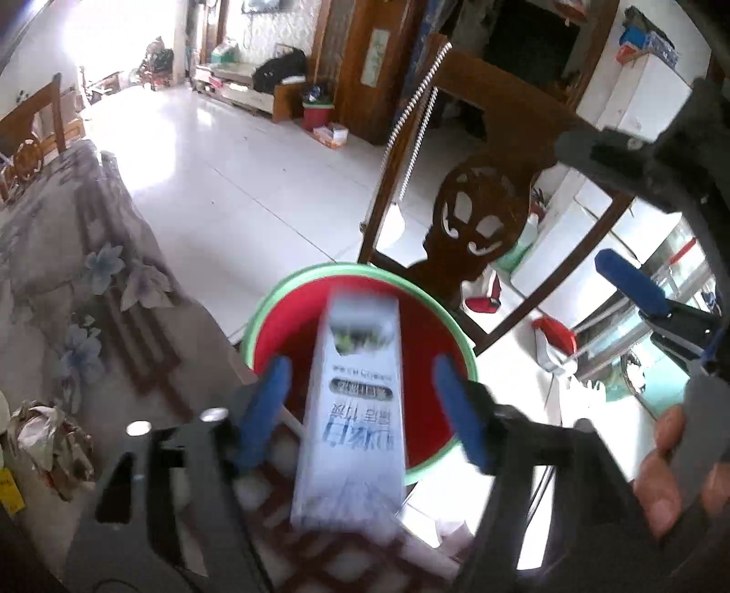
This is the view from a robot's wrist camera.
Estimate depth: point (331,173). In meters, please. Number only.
1.698

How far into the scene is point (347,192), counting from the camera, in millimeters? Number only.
1610

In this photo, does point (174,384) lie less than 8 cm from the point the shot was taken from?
no

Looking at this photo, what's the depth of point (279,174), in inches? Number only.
62.8

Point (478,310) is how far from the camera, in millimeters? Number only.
1198

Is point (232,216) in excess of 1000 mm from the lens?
yes

